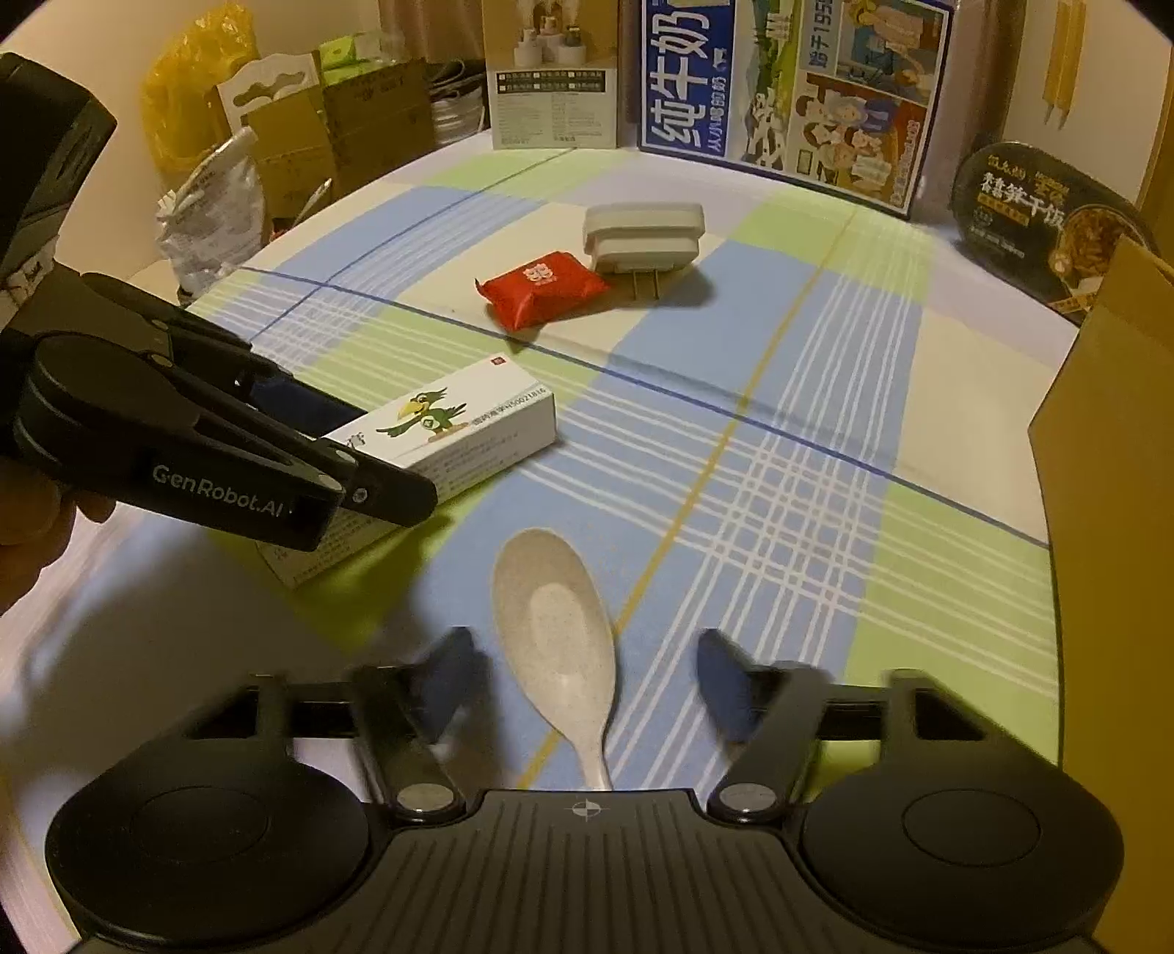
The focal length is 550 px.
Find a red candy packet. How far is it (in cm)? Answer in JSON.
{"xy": [556, 282], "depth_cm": 27.2}
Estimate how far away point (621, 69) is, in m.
0.411
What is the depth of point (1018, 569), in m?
0.181
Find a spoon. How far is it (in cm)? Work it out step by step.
Location: (548, 607)
Edges: (515, 677), (613, 644)
Size in pixels = sqrt((613 - 515)^2 + (677 - 644)^2) = 103 px
Real size: about 2.8 cm
Distance from the camera = focal length * real size / size in pixels = 550 * 2.8 / 103 = 15.0 cm
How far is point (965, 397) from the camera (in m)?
0.245
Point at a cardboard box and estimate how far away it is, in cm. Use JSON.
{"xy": [552, 57], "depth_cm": 40.1}
